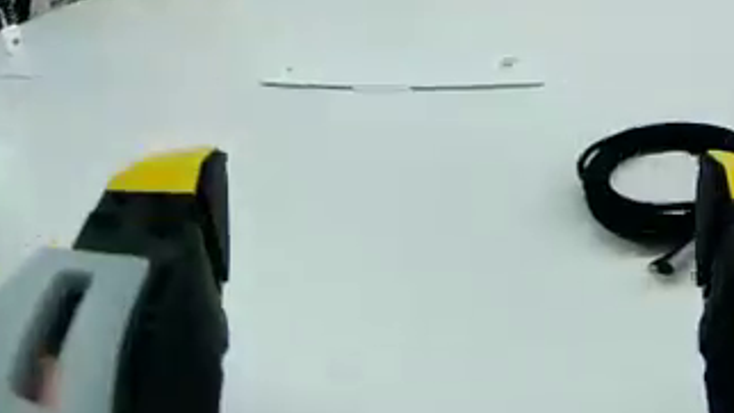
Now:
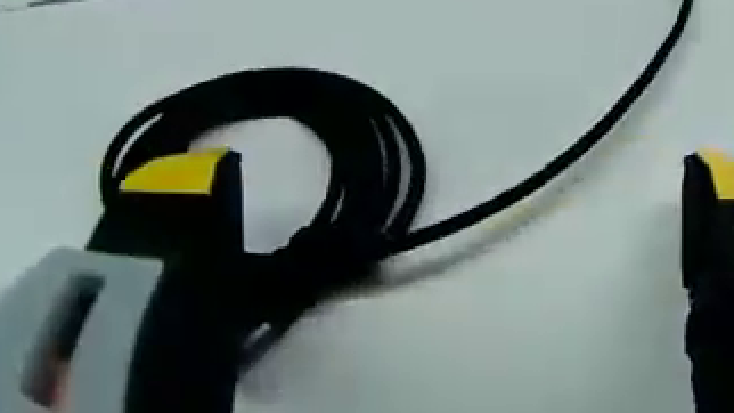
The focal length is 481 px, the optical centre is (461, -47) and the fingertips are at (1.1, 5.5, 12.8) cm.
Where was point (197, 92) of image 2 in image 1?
[619, 137]
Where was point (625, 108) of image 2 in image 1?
out of view
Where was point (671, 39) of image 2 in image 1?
out of view
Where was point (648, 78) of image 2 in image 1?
out of view
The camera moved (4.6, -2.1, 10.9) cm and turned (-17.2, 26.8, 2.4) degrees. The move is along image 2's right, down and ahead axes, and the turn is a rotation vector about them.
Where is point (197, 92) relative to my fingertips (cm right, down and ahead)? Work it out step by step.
Same point in image 1: (619, 137)
Lens distortion: too large to triangulate
Depth ≈ 14.7 cm
Right of the camera ≈ -9.4 cm
Down from the camera ≈ 4.9 cm
From the fingertips = (right, down, depth) − fingertips = (-9.4, 4.9, 14.7) − (1.1, 5.5, 12.8) = (-10.5, -0.6, 1.9) cm
Between the fingers? no
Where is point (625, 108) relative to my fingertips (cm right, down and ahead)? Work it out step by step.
Same point in image 1: out of view, so can't triangulate
Depth ≈ 13.6 cm
Right of the camera ≈ 5.0 cm
Down from the camera ≈ 4.8 cm
From the fingertips = (right, down, depth) − fingertips = (5.0, 4.8, 13.6) − (1.1, 5.5, 12.8) = (3.9, -0.7, 0.8) cm
Between the fingers? maybe
